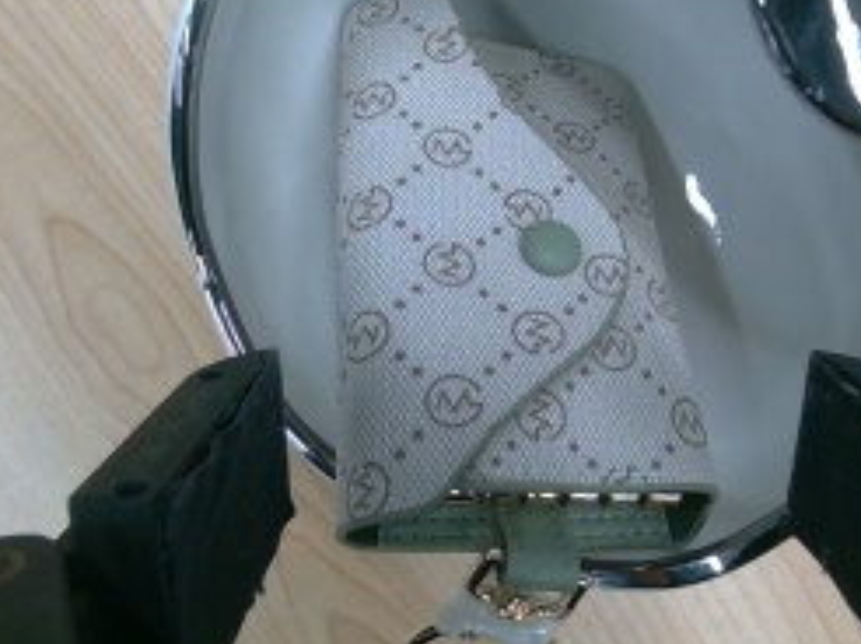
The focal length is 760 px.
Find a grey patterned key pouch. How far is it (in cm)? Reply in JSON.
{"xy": [523, 449], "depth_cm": 11.6}
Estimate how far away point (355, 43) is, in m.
0.146
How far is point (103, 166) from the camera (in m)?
0.186
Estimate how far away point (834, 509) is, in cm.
8.7
